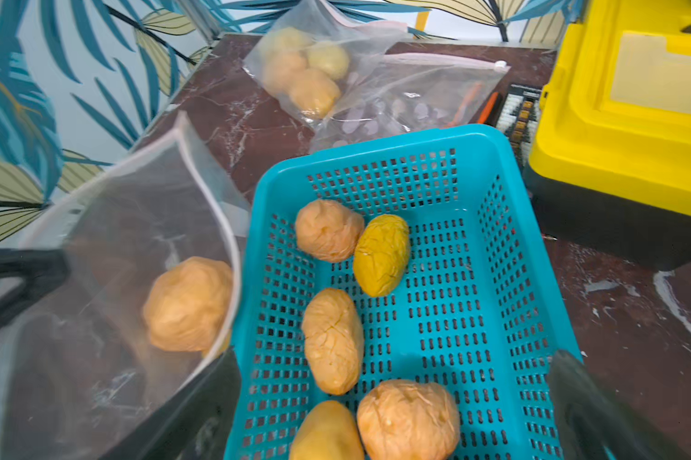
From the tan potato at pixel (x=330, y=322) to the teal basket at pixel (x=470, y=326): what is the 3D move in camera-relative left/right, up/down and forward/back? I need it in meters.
0.143 m to the right, then 0.017 m down, then 0.034 m forward
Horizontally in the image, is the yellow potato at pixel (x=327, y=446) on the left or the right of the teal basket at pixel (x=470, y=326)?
left
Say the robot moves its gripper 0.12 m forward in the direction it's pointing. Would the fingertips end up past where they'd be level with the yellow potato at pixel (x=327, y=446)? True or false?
true
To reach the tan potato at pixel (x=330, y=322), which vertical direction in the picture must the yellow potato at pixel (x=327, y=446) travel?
up
